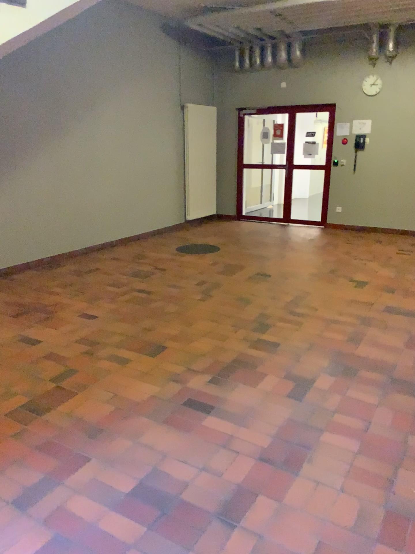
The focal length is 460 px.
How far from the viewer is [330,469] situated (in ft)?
7.23

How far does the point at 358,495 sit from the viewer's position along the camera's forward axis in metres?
2.05

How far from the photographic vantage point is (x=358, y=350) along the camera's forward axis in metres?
3.46

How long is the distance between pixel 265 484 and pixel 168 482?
45 cm

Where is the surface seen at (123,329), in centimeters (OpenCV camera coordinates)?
(-70, 49, 385)

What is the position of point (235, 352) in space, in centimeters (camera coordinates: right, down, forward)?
(22, 61, 344)

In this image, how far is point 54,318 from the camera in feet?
13.4

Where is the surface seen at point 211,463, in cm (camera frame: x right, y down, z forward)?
(3, 94, 224)

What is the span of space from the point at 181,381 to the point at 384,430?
1.26 m

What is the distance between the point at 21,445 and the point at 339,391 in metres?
1.87

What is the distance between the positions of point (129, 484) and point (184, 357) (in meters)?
1.32

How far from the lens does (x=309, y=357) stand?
3363 millimetres

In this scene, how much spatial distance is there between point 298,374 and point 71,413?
148 centimetres

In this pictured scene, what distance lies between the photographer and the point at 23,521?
74.6 inches

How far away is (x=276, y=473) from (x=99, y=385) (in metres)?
1.31

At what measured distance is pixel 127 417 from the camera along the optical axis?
2617 millimetres

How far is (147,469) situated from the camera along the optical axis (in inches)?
86.5

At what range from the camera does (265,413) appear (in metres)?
2.66
